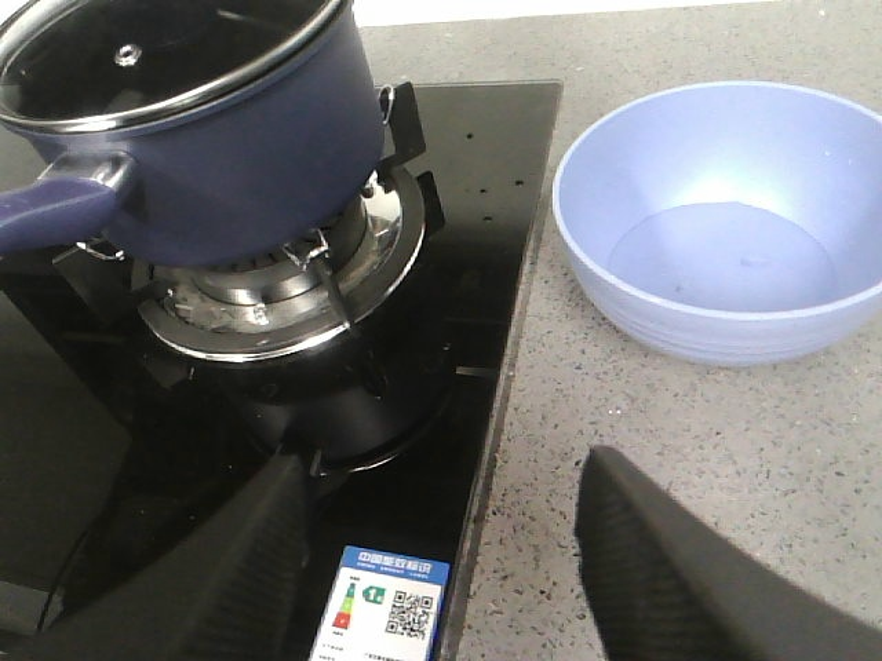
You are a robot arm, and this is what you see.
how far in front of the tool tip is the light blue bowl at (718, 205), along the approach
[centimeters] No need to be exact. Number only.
25
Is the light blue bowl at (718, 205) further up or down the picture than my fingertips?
up
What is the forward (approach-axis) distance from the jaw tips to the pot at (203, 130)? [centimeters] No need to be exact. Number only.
18
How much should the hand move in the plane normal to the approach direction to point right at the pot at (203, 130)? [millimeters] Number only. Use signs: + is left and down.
+93, -46
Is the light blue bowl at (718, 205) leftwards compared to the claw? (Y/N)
N
